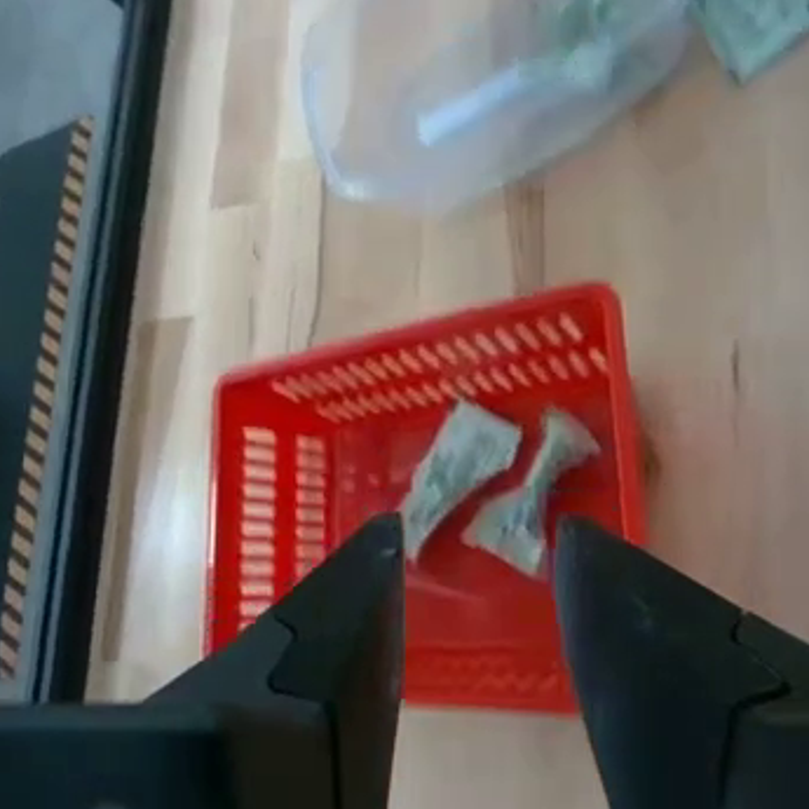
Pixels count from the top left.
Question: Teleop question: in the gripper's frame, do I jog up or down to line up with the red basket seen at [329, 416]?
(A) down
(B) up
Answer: (A)

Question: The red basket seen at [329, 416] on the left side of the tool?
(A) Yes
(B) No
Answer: (A)

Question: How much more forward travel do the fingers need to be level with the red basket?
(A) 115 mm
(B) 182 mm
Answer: (B)

